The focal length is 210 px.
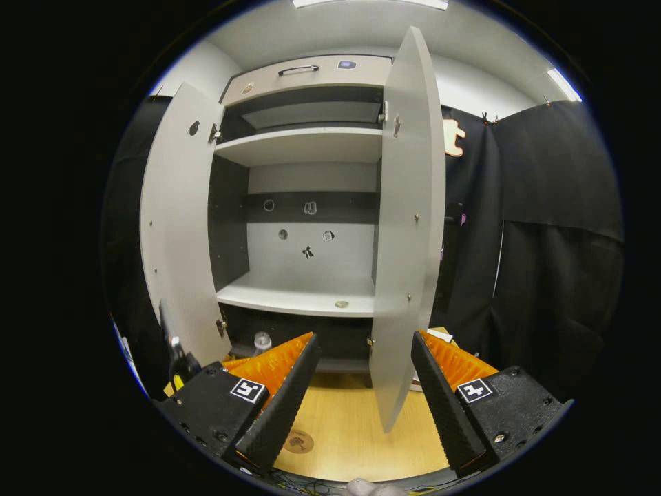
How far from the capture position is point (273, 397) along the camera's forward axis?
0.218 ft

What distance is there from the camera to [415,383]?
385mm

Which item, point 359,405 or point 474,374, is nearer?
point 474,374

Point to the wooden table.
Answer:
(347, 420)

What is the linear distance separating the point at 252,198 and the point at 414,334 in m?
0.680

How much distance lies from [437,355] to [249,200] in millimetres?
712

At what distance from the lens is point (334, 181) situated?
620 millimetres

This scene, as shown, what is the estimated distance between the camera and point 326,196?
633mm

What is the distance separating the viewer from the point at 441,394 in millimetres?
62

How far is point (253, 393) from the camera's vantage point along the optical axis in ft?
0.202

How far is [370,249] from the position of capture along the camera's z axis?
0.650 metres

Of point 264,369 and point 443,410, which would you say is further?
point 264,369

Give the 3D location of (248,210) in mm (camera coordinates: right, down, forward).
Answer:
(-286, -150, 668)

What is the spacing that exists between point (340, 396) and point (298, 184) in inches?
28.65

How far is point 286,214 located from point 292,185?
0.108 meters

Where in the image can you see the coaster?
[297,440]

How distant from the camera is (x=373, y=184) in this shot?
1.995 feet

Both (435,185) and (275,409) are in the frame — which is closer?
(275,409)

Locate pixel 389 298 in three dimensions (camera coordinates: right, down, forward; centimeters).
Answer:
(8.9, 8.8, 30.3)
